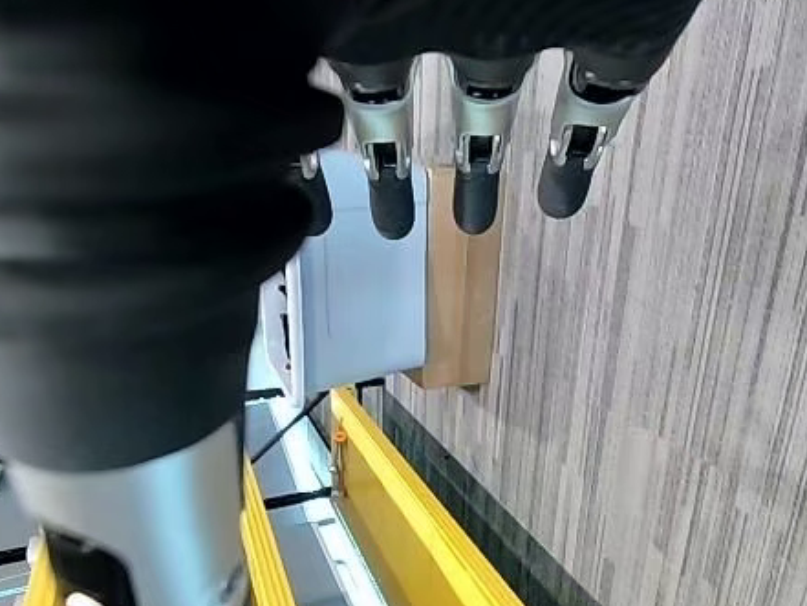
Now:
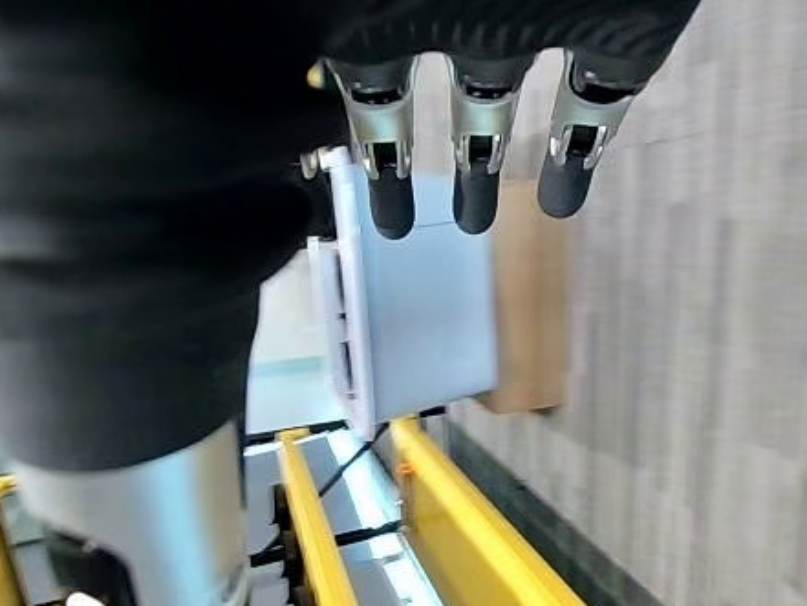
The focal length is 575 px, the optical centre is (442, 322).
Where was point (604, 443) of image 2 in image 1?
[519, 419]
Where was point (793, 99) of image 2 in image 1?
[691, 126]
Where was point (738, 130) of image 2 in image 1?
[646, 148]
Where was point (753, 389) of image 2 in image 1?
[641, 377]
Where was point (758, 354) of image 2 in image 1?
[647, 347]
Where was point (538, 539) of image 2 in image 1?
[457, 503]
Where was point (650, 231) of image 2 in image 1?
[569, 229]
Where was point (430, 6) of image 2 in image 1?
on the gripper
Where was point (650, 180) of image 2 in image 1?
hidden
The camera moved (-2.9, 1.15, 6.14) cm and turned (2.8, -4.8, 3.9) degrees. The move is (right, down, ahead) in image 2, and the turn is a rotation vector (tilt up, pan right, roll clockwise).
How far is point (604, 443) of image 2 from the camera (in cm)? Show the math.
Match in image 1: (519, 419)
Lens distortion: small
Corrected for the turn = (519, 419) rotated by (-2.8, 4.8, -3.9) degrees = (577, 443)
Shift in x = 577 - 604 = -27 px
Pixels from centre = 577 - 442 = 135 px
Depth = (focal length * move right - pixels from centre * move ahead) / shift = (575 * (-2.9) - 135 * 6.14) / (-27) = (-1667.5 - 828.9) / (-27) = -2496.4 / (-27) = 92.5 cm
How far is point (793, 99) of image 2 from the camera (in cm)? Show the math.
Match in image 1: (691, 126)
Lens distortion: small
Corrected for the turn = (691, 126) rotated by (-2.8, 4.8, -3.9) degrees = (732, 131)
Shift in x = 732 - 793 = -61 px
Pixels from centre = 732 - 442 = 290 px
Depth = (focal length * move right - pixels from centre * move ahead) / shift = (575 * (-2.9) - 290 * 6.14) / (-61) = (-1667.5 - 1780.6) / (-61) = -3448.1 / (-61) = 56.5 cm
